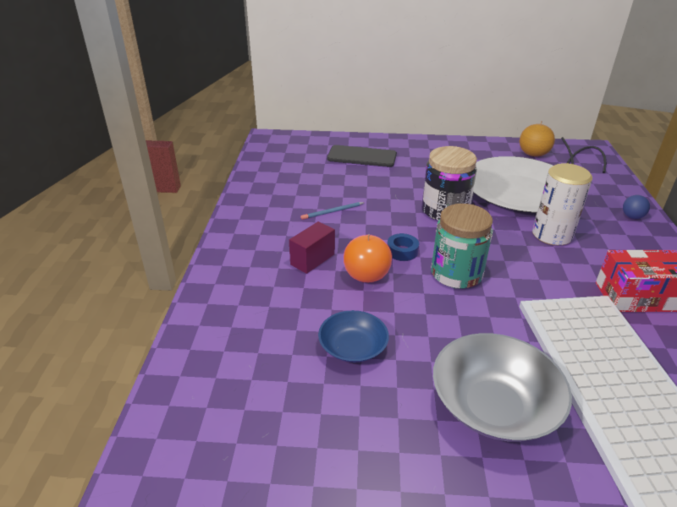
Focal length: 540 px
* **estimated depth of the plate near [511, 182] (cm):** 106.7
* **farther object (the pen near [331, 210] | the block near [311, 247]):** pen
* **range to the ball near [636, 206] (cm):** 94.3
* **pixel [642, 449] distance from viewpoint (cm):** 57.5
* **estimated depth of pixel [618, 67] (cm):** 379.4
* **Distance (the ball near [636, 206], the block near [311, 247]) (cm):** 57.8
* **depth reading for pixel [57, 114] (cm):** 287.2
